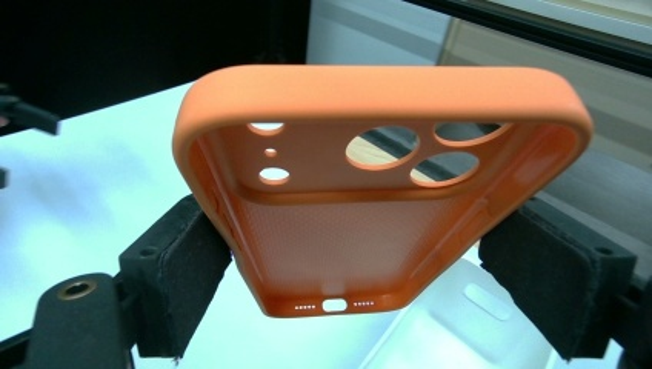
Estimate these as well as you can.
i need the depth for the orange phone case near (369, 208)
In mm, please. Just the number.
81
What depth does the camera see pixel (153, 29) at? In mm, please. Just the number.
1091
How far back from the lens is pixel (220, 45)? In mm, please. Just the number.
1314
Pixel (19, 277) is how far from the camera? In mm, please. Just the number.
334
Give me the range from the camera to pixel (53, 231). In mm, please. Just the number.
378
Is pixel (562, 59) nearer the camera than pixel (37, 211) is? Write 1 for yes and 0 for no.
0
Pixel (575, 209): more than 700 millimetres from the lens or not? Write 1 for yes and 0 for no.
1
